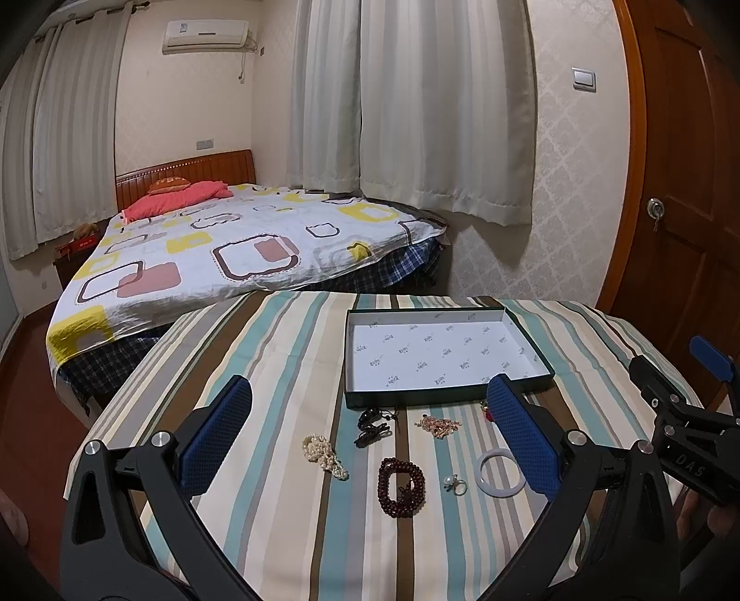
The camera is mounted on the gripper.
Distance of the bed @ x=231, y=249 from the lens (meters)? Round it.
It's roughly 0.80 meters from the lens.
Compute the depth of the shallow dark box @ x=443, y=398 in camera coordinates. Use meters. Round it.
I'd say 0.37 meters.
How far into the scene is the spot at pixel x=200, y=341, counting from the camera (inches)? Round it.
That's 19 inches.
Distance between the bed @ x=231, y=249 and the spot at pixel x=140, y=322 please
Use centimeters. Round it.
Around 37 centimeters, point to point.
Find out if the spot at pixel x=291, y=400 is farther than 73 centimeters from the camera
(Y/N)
N.
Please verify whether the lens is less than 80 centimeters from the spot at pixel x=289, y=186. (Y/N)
N.
